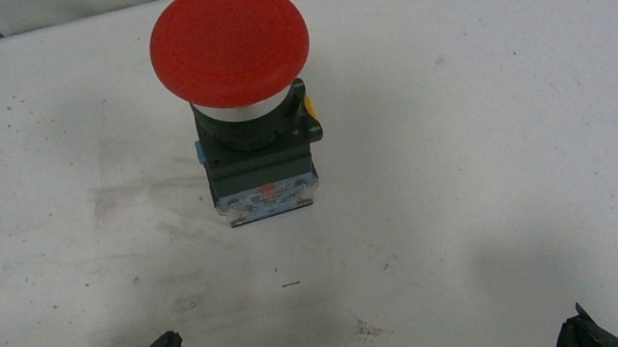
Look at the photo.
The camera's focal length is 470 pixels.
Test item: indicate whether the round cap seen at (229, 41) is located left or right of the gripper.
left
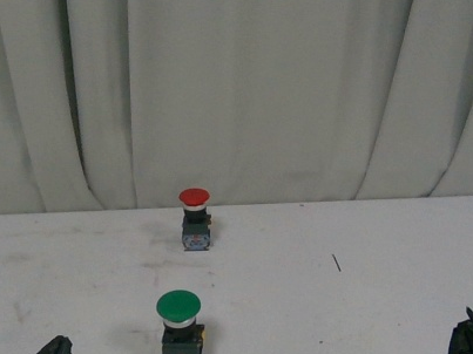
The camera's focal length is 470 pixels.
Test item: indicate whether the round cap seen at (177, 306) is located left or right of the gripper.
left
